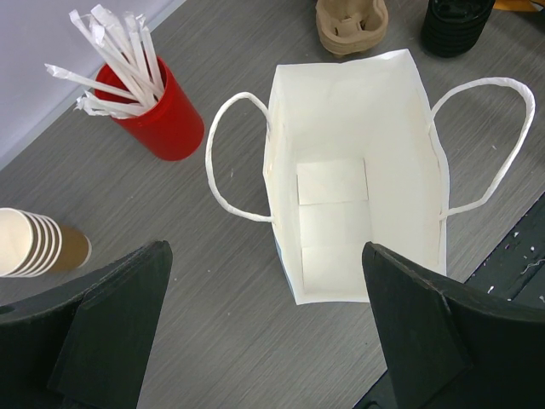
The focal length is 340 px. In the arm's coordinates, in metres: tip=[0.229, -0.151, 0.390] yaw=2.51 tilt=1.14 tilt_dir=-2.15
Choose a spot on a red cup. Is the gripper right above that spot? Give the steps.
Red cup: at (169, 129)
Going straight down, the gripper lands at: (285, 267)
Offset right in the picture: about -0.180 m
Offset up in the picture: about 0.210 m
Picture right, in the arm's axes = (cos(yaw), sin(yaw)) = (cos(2.51), sin(2.51)) = (-0.807, 0.590)
Picture up, in the arm's axes = (-sin(yaw), cos(yaw)) = (-0.590, -0.807)
Move = offset right * picture right + offset up * picture up = -0.180 * (-0.807, 0.590) + 0.210 * (-0.590, -0.807) = (0.021, -0.276) m
New position = tip + move = (0.229, -0.151) + (0.021, -0.276) = (0.250, -0.427) m
Length of the move = sqrt(0.021^2 + (-0.276)^2) = 0.277 m
Lined up (within 0.02 m)? 0.277 >= 0.02, so no
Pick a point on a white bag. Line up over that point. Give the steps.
White bag: at (356, 166)
Going straight down, the gripper lands at: (285, 267)
Offset right in the picture: about 0.097 m
Offset up in the picture: about 0.176 m
Picture right, in the arm's axes = (cos(yaw), sin(yaw)) = (cos(2.51), sin(2.51)) = (-0.807, 0.590)
Picture up, in the arm's axes = (-sin(yaw), cos(yaw)) = (-0.590, -0.807)
Move = offset right * picture right + offset up * picture up = 0.097 * (-0.807, 0.590) + 0.176 * (-0.590, -0.807) = (-0.182, -0.085) m
New position = tip + move = (0.229, -0.151) + (-0.182, -0.085) = (0.047, -0.236) m
Length of the move = sqrt((-0.182)^2 + (-0.085)^2) = 0.201 m
Already lined up (within 0.02 m)? 0.201 >= 0.02, so no
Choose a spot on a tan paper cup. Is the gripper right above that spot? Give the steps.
Tan paper cup: at (18, 233)
Going straight down, the gripper lands at: (285, 267)
Offset right in the picture: about -0.355 m
Offset up in the picture: about 0.055 m
Picture right, in the arm's axes = (cos(yaw), sin(yaw)) = (cos(2.51), sin(2.51)) = (-0.807, 0.590)
Picture up, in the arm's axes = (-sin(yaw), cos(yaw)) = (-0.590, -0.807)
Move = offset right * picture right + offset up * picture up = -0.355 * (-0.807, 0.590) + 0.055 * (-0.590, -0.807) = (0.254, -0.254) m
New position = tip + move = (0.229, -0.151) + (0.254, -0.254) = (0.483, -0.405) m
Length of the move = sqrt(0.254^2 + (-0.254)^2) = 0.359 m
Lined up (within 0.02 m)? 0.359 >= 0.02, so no
